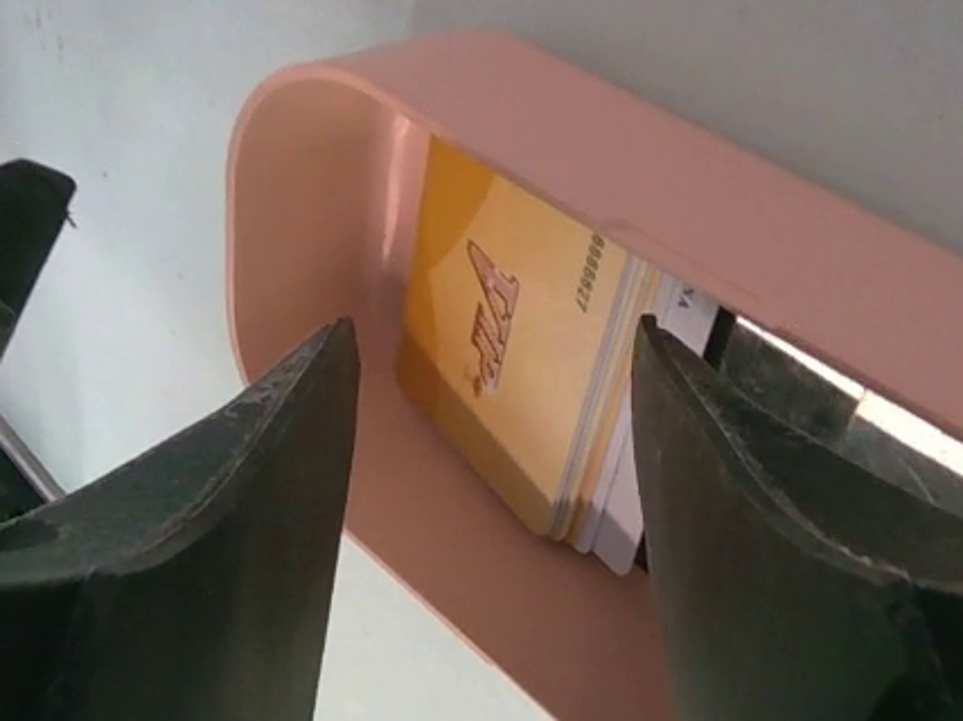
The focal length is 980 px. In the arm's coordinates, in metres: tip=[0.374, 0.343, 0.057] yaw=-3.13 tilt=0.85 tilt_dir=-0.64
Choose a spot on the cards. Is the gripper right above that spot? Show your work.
Cards: at (519, 348)
Where the gripper would land: (592, 288)
Offset right in the picture ~ -0.018 m
Offset up in the picture ~ -0.020 m
Picture right, in the arm's axes = (cos(yaw), sin(yaw)) = (cos(-3.13), sin(-3.13)) = (-1.000, -0.012)
Picture up, in the arm's axes = (-sin(yaw), cos(yaw)) = (0.012, -1.000)
Move = offset right * picture right + offset up * picture up = -0.018 * (-1.000, -0.012) + (-0.020) * (0.012, -1.000) = (0.018, 0.020) m
Target = tip + move = (0.374, 0.343) + (0.018, 0.020) = (0.392, 0.363) m
Distance to move = sqrt(0.018**2 + 0.020**2) = 0.027 m
Lined up (within 0.02 m)? 0.027 >= 0.02, so no
